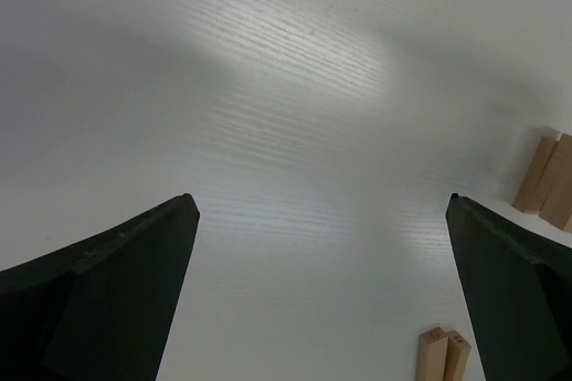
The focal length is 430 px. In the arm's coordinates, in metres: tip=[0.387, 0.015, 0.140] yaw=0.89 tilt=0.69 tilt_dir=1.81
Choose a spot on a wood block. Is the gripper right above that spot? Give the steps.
Wood block: at (434, 340)
Where the gripper would land: (227, 117)
Offset right in the picture: about 0.181 m
Offset up in the picture: about -0.249 m
Picture right, in the arm's axes = (cos(yaw), sin(yaw)) = (cos(0.89), sin(0.89)) = (0.629, 0.777)
Picture up, in the arm's axes = (-sin(yaw), cos(yaw)) = (-0.777, 0.629)
Move = offset right * picture right + offset up * picture up = 0.181 * (0.629, 0.777) + (-0.249) * (-0.777, 0.629) = (0.307, -0.016) m
New position = tip + move = (0.387, 0.015) + (0.307, -0.016) = (0.694, -0.001) m
Distance to move = sqrt(0.307^2 + (-0.016)^2) = 0.307 m
Lined up (within 0.02 m)? 0.307 >= 0.02, so no
